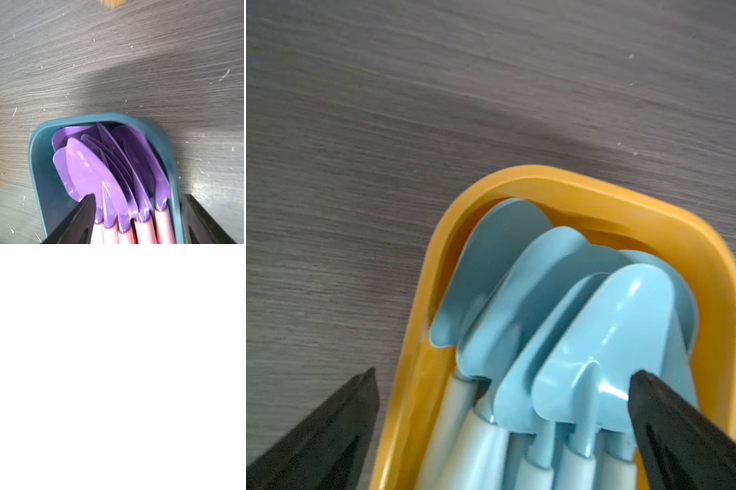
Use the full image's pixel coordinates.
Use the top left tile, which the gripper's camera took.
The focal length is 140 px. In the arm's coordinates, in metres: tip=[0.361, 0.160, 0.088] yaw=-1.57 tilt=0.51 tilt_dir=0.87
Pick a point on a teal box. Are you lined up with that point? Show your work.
Teal box: at (41, 169)
Going straight down, the gripper lands at: (166, 159)
Gap right in the image ≈ -0.121 m
Gap up in the image ≈ -0.005 m
Image right, in the arm's axes = (cos(yaw), sin(yaw)) = (cos(-1.57), sin(-1.57)) = (0.001, -1.000)
Image up, in the arm's axes = (-sin(yaw), cos(yaw)) = (1.000, 0.001)
Move = gap right × image right + gap up × image up = -0.121 × (0.001, -1.000) + (-0.005) × (1.000, 0.001) = (-0.005, 0.121) m
Goal = tip + move = (0.361, 0.160) + (-0.005, 0.121) = (0.356, 0.281) m
Length of the move = √((-0.005)² + 0.121²) = 0.121 m
Lined up (within 0.02 m)? 0.121 ≥ 0.02, so no
